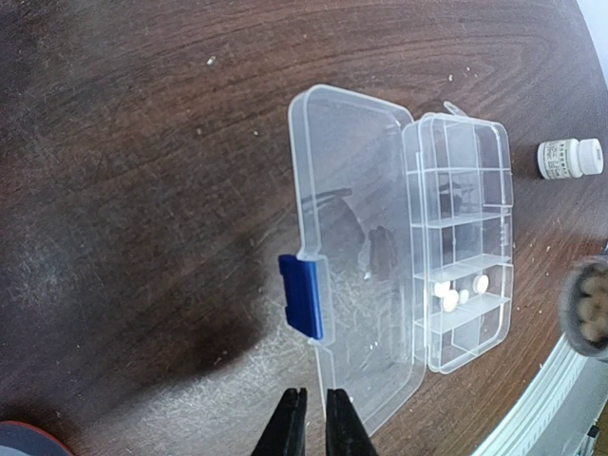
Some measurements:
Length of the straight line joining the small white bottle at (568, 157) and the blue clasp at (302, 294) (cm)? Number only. 21.9
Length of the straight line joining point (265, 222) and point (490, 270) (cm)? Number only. 14.2
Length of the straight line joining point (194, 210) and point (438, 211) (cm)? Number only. 11.3
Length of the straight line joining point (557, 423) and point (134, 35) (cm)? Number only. 55.4
